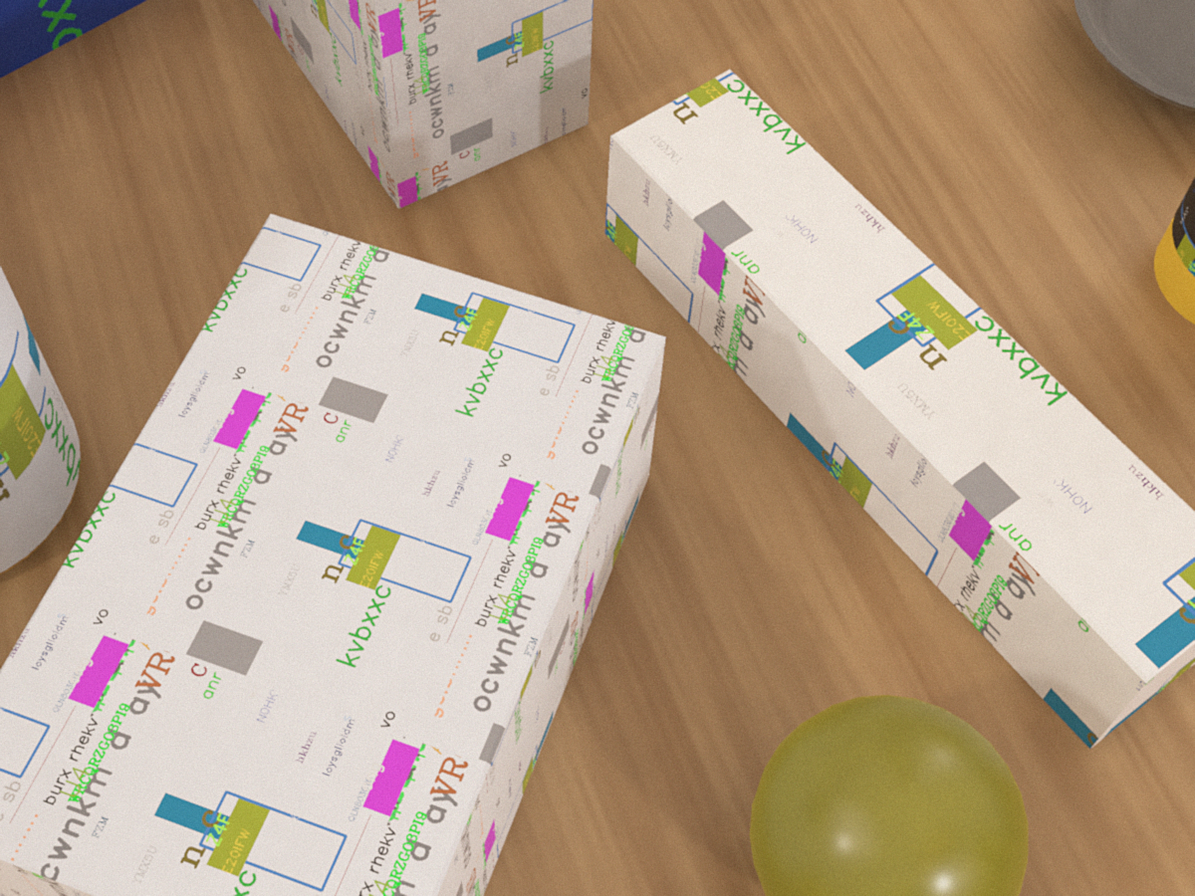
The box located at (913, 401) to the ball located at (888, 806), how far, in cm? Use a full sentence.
A straight line from the box located at (913, 401) to the ball located at (888, 806) would be 10.4 cm long.
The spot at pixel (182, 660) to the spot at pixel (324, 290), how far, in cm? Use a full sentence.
A straight line from the spot at pixel (182, 660) to the spot at pixel (324, 290) would be 9.1 cm long.
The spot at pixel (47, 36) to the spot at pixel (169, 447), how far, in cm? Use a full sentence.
A straight line from the spot at pixel (47, 36) to the spot at pixel (169, 447) would be 19.3 cm long.
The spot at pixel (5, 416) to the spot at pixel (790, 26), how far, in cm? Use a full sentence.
A straight line from the spot at pixel (5, 416) to the spot at pixel (790, 26) would be 26.3 cm long.
